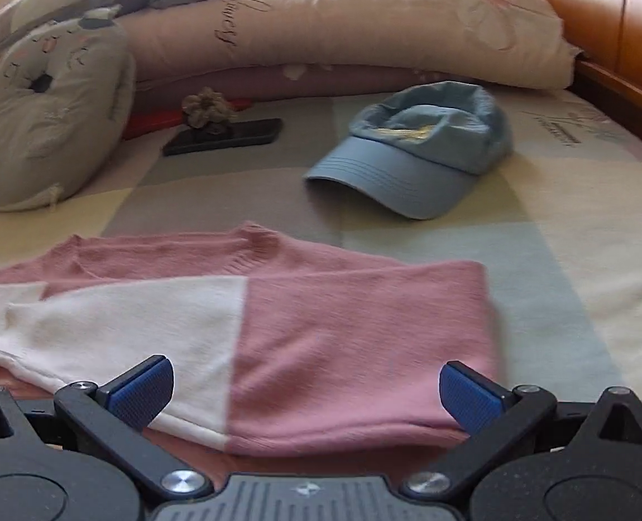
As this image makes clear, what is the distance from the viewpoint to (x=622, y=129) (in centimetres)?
51.3

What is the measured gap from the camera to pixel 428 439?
6.92 inches

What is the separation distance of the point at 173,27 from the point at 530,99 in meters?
0.599

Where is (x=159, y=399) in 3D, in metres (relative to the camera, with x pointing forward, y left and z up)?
(0.118, 0.050, -0.043)

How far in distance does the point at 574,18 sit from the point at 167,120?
2.718 feet

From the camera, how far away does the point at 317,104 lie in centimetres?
62.3

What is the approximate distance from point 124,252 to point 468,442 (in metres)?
0.342

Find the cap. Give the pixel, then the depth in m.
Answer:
(417, 150), 0.382 m

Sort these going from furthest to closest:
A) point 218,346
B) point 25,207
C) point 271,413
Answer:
point 25,207, point 218,346, point 271,413

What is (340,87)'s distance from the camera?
64.3 cm

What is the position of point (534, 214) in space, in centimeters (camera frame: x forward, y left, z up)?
(35.1, -19.9, 4.3)

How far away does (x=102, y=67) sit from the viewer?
1.561 ft

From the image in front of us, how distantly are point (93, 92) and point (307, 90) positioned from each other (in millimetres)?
339

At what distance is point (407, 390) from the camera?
20.9 cm

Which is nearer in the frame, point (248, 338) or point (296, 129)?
point (248, 338)

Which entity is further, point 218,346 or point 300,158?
point 300,158

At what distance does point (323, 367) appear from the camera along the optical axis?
0.224 metres

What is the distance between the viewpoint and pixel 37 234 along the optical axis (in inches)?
15.87
